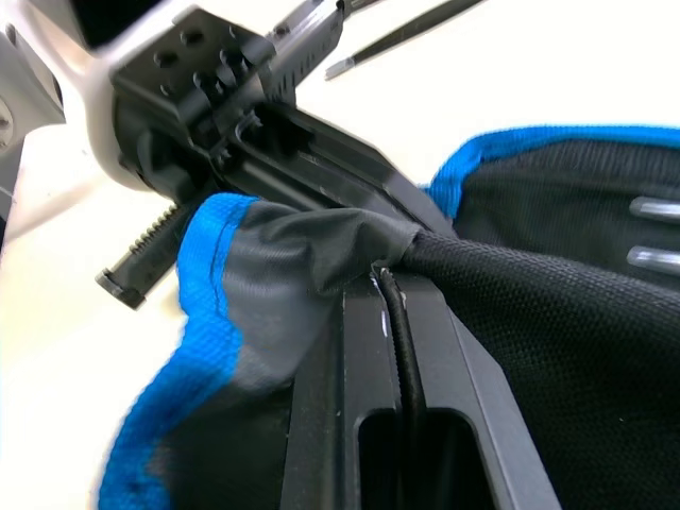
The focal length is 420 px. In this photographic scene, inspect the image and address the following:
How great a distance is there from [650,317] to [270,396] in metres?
0.077

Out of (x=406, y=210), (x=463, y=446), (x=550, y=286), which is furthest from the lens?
(x=406, y=210)

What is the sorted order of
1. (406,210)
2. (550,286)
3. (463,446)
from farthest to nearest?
1. (406,210)
2. (550,286)
3. (463,446)

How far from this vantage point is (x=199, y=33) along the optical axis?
10.8cm

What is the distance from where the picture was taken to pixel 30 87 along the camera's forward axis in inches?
5.52

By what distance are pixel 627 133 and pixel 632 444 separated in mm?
86

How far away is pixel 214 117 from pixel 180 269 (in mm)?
40

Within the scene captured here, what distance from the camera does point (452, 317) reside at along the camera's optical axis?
0.070m

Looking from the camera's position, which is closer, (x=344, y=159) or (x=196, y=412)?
(x=196, y=412)

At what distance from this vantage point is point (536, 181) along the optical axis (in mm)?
125

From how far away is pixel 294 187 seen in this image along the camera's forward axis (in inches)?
4.38

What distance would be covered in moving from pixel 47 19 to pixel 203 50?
4.3 cm

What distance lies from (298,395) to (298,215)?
56mm

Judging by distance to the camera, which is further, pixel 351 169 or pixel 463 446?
pixel 351 169

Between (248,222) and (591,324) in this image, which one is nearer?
(591,324)

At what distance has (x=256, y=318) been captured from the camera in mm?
108

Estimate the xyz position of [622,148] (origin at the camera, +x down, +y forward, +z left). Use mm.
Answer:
(-29, 116, -79)

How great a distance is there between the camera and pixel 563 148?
4.74 inches

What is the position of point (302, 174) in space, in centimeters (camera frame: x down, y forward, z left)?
(-2.1, 11.2, 1.0)

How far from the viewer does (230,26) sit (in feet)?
0.367

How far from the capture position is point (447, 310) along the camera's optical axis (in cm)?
7.1

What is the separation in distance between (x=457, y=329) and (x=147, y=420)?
68mm

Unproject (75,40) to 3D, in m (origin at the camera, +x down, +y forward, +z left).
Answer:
(-0.054, 0.105, 0.067)
